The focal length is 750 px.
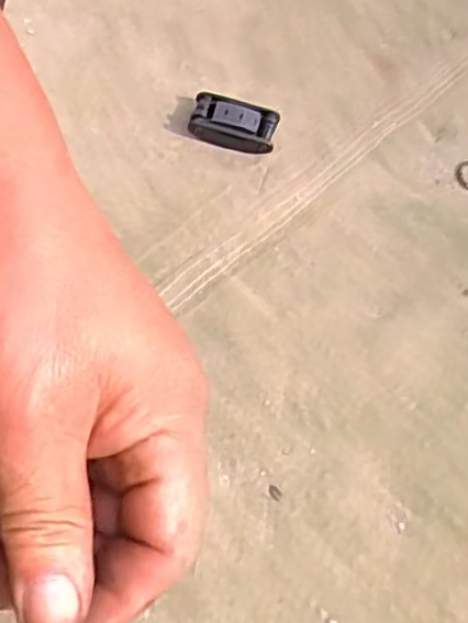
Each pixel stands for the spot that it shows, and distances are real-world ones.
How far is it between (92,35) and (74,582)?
2.295ft

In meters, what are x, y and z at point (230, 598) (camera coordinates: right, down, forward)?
(-0.006, 0.223, 0.607)

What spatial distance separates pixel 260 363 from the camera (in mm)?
676

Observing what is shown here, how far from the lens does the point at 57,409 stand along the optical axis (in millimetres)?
192

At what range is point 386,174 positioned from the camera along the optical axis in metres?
0.755

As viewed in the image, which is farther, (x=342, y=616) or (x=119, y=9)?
(x=119, y=9)

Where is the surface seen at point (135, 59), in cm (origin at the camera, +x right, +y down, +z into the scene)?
(-10.5, -26.9, 77.5)

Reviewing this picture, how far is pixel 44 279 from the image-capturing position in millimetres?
194

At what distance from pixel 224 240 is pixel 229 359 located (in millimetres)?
116

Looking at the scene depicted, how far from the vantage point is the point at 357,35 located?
2.652ft

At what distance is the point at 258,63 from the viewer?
78.0cm

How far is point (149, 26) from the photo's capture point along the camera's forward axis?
79.3 centimetres

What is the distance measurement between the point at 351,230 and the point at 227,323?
0.501 ft

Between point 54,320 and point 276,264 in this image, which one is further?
point 276,264

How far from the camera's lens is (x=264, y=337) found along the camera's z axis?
685mm

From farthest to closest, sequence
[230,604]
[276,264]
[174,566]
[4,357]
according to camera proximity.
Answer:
[276,264] → [230,604] → [174,566] → [4,357]

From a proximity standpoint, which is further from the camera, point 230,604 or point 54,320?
point 230,604

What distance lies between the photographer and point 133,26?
31.07 inches

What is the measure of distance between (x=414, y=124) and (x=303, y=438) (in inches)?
13.35

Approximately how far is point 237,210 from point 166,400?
532 mm

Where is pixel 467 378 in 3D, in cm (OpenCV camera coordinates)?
(19.9, 5.7, 69.2)

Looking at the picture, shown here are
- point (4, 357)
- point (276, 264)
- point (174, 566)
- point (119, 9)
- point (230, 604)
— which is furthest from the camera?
point (119, 9)

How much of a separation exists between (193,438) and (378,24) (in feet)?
2.346
